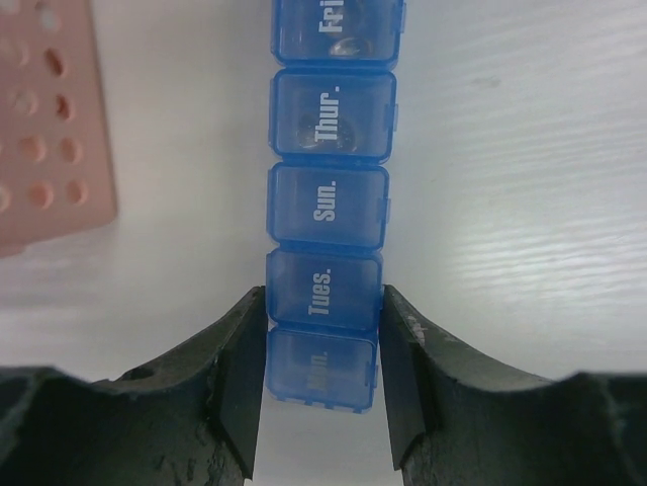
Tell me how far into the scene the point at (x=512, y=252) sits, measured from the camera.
approximately 135 millimeters
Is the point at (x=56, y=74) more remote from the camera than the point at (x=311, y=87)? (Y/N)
Y
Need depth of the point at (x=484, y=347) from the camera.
approximately 143 millimeters
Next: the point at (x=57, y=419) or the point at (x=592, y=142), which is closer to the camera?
the point at (x=57, y=419)
